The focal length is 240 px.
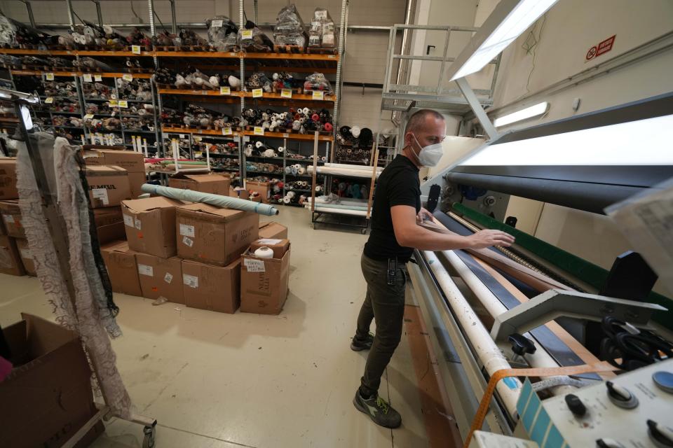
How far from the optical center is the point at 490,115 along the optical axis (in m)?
3.63

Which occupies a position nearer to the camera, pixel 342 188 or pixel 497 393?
pixel 497 393

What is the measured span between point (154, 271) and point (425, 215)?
6.68ft

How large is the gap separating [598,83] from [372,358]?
2.78 meters

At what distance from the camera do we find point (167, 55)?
4.39 m

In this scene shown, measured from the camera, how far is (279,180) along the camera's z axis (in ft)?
16.4

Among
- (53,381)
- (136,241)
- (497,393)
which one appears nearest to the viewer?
(497,393)

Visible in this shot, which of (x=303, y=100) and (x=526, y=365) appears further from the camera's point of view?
(x=303, y=100)

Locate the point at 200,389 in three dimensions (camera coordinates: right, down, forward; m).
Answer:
(-0.71, 0.86, 1.24)

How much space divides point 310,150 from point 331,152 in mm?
907

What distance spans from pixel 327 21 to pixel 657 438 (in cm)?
507

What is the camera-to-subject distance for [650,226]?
9.5 inches

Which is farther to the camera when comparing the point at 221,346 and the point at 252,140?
the point at 252,140

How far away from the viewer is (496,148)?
58.5 inches

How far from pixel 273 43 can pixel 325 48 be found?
98cm

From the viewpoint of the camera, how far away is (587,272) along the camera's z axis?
38.1 inches

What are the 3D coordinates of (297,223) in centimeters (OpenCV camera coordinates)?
(-64, -1, 394)

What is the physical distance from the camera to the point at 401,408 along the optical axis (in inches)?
48.6

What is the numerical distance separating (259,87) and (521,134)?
4.34m

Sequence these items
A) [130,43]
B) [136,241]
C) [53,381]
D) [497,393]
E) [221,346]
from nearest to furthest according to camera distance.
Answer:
[497,393] < [53,381] < [221,346] < [136,241] < [130,43]

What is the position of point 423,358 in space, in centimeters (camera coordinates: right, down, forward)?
(56, 88, 155)

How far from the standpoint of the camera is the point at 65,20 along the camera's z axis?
5.74m

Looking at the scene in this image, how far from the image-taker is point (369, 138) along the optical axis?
4.43 metres
